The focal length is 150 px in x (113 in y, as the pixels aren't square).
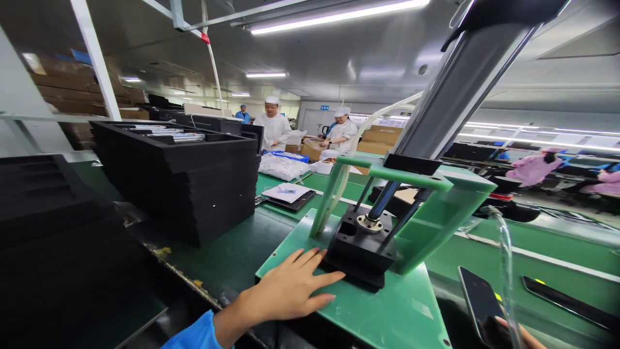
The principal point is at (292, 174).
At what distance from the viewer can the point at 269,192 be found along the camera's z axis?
74.4 centimetres

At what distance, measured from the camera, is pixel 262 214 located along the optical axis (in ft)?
1.988

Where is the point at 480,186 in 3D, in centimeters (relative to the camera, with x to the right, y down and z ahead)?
(25.7, 2.1, 20.6)

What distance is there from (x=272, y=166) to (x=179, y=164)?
2.413 feet

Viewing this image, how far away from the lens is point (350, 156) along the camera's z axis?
28.5 centimetres

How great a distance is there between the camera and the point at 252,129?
1.179 m

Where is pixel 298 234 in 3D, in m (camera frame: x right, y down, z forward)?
(0.011, 0.201, 0.384)

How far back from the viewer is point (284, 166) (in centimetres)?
100.5

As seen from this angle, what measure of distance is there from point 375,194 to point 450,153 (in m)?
6.605

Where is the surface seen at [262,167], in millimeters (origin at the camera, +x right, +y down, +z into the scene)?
(-210, -66, 1018)

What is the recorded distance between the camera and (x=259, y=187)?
2.668 feet

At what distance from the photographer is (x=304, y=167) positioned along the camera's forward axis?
1.099 meters

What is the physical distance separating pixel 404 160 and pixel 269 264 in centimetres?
34.2

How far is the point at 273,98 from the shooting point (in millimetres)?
1618

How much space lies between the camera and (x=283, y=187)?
811 millimetres
